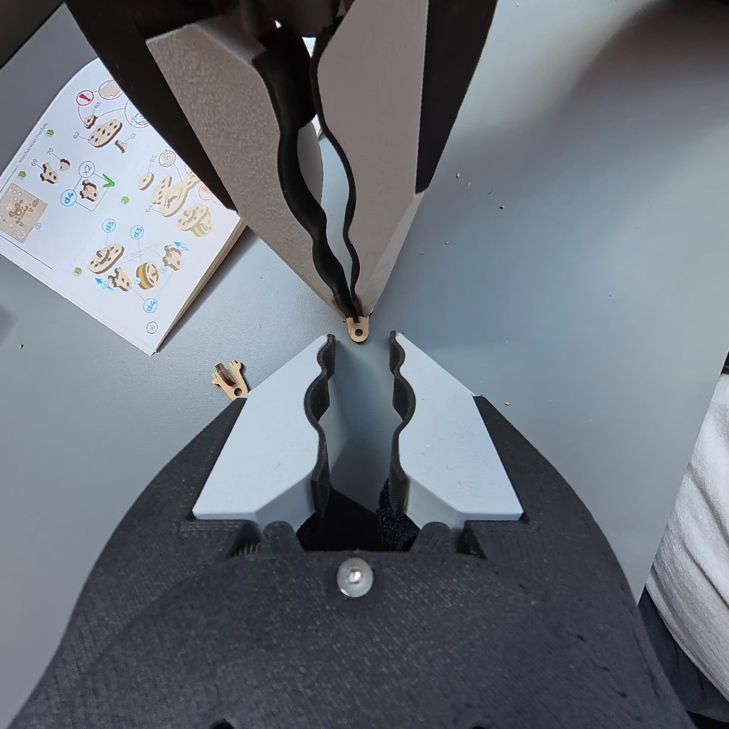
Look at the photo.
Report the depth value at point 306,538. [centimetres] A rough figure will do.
about 14 cm
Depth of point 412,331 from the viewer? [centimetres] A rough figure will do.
about 16 cm
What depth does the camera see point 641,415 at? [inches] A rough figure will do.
about 6 in
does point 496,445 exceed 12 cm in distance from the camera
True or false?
false
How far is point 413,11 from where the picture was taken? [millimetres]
about 62 mm
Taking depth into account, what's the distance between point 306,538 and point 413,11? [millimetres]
about 172 mm
